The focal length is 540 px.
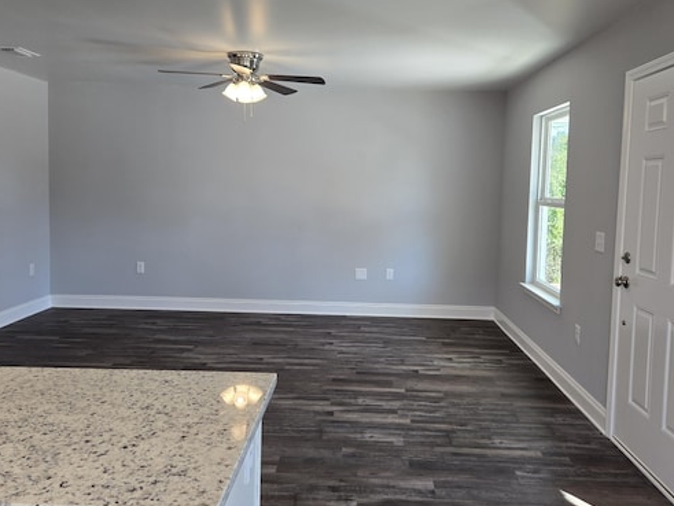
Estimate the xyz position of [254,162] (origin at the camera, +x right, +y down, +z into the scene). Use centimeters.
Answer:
(-88, -97, 578)

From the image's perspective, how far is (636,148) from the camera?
281 centimetres

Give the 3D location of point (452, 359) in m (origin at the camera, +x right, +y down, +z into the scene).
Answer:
(0.95, 0.88, 4.48)

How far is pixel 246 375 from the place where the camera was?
1.50 m

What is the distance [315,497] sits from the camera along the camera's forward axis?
2492mm

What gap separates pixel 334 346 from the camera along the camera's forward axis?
4800 mm

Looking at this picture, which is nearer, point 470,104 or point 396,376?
point 396,376

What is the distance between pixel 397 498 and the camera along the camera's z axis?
2485mm

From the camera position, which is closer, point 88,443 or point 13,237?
point 88,443

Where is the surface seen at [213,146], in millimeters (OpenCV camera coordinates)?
(-1312, -1141, 5773)

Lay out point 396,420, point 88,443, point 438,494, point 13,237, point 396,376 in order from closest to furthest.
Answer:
point 88,443 < point 438,494 < point 396,420 < point 396,376 < point 13,237

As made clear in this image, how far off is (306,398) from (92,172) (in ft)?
12.3

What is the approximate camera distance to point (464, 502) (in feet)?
8.07

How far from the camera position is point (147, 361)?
170 inches

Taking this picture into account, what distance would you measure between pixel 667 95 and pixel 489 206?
3.20 metres

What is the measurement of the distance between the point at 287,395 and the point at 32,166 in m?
3.82

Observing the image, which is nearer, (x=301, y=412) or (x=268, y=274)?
(x=301, y=412)

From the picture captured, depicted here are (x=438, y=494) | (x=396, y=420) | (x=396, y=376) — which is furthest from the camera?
(x=396, y=376)

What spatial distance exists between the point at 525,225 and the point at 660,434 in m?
2.55

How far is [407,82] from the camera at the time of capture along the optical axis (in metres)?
5.16

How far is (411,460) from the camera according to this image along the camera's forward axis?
2.82m

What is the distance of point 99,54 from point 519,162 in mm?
3732

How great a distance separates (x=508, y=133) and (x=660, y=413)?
347 centimetres
